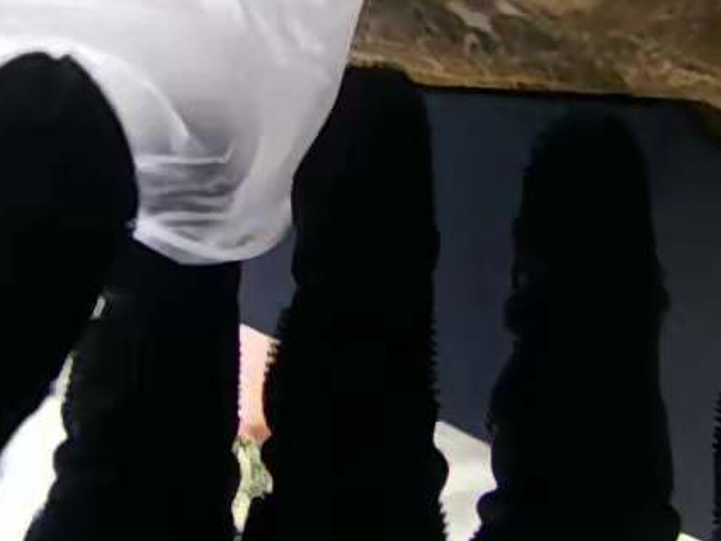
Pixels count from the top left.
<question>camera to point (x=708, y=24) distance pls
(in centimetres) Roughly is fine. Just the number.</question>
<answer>15</answer>
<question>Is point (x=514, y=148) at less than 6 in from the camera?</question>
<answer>no</answer>
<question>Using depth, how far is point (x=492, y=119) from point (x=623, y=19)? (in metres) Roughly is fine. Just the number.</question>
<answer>0.05</answer>
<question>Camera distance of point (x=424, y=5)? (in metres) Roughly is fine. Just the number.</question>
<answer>0.19</answer>
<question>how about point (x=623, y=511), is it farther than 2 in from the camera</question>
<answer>yes</answer>
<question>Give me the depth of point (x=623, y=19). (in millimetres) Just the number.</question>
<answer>164</answer>
